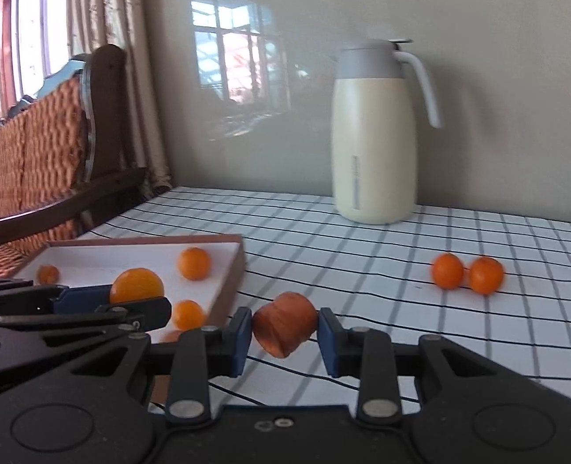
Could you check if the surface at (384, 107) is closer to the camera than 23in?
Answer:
yes
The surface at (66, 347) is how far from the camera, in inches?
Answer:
3.4
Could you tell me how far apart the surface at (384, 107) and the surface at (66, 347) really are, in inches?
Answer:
17.6
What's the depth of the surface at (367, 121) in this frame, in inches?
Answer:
17.1
